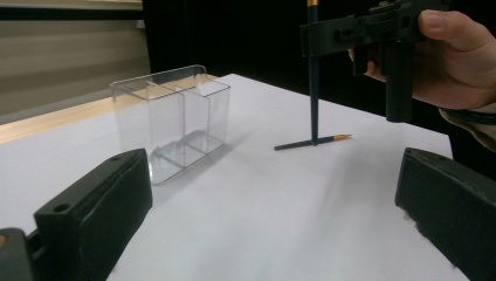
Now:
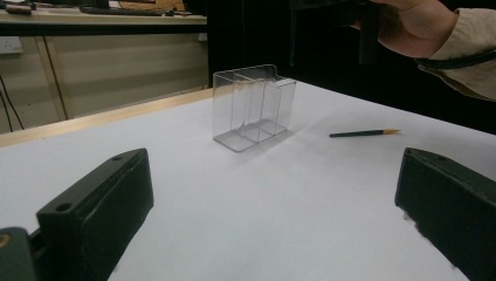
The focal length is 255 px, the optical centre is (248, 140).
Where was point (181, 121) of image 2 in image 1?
[86, 140]
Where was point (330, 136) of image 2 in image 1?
[275, 149]
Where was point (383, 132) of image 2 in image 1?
[333, 139]
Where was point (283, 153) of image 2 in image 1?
[217, 180]
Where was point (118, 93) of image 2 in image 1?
[39, 90]
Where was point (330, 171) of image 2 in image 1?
[274, 201]
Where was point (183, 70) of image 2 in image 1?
[121, 62]
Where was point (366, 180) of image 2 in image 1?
[317, 210]
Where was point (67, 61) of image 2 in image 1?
out of view
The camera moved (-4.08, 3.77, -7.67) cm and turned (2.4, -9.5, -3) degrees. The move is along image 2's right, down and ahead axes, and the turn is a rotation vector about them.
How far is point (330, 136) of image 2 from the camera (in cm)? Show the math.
Match in image 1: (275, 149)
Lens distortion: small
With the camera's turn undone = (275, 149) rotated by (-2.4, 9.5, 3) degrees = (318, 163)
Parallax in y = 163 - 136 = 27 px
Pixels from centre = 163 - 140 = 23 px
Depth = (focal length * move down - pixels from centre * move ahead) / parallax = (255 * 3.77 - 23 * (-7.67)) / 27 = (961.35 - (-176.41)) / 27 = 1137.76 / 27 = 42.1 cm
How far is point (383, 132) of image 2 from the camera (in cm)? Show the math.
Match in image 1: (333, 139)
Lens distortion: small
With the camera's turn undone = (333, 139) rotated by (-2.4, 9.5, 3) degrees = (383, 156)
Parallax in y = 156 - 132 = 24 px
Pixels from centre = 156 - 140 = 16 px
Depth = (focal length * move down - pixels from centre * move ahead) / parallax = (255 * 3.77 - 16 * (-7.67)) / 24 = (961.35 - (-122.72)) / 24 = 1084.07 / 24 = 45.2 cm
